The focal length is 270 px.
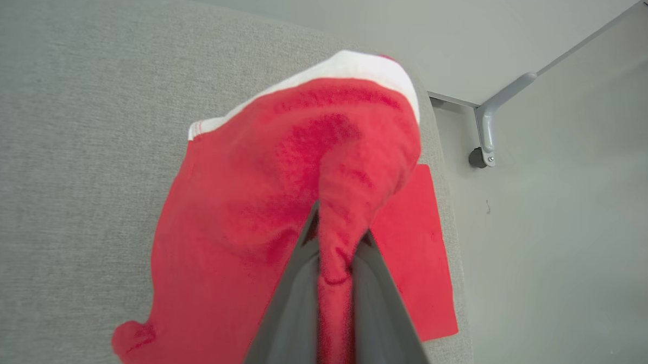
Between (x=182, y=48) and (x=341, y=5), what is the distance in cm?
41.2

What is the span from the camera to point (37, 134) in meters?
0.19

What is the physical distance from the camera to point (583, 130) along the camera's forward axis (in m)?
1.25

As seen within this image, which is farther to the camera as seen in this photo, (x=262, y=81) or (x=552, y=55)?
(x=552, y=55)

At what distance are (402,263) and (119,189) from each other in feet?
0.79

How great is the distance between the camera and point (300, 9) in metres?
0.55

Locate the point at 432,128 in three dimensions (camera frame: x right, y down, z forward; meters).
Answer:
(0.139, -0.068, 0.343)

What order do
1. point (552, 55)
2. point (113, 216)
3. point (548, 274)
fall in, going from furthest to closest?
1. point (548, 274)
2. point (552, 55)
3. point (113, 216)

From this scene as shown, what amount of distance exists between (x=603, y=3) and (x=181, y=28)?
31.30 inches

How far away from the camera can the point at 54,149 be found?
190 millimetres

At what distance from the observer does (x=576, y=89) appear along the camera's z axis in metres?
1.36

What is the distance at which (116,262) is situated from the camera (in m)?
0.18

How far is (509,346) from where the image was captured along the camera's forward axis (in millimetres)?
675

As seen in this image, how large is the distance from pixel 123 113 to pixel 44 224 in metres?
0.10

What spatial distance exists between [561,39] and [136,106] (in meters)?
0.86

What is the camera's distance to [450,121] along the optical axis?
85.9 centimetres

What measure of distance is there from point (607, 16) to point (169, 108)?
863 mm

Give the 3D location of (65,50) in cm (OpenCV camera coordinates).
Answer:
(-22.1, -11.3, 21.8)

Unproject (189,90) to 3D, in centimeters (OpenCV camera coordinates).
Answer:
(-12.3, -8.3, 24.2)

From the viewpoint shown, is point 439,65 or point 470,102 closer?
point 439,65

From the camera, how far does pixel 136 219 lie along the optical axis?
0.641ft

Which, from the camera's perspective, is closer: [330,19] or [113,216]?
[113,216]

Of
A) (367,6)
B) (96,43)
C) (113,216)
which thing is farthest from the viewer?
(367,6)
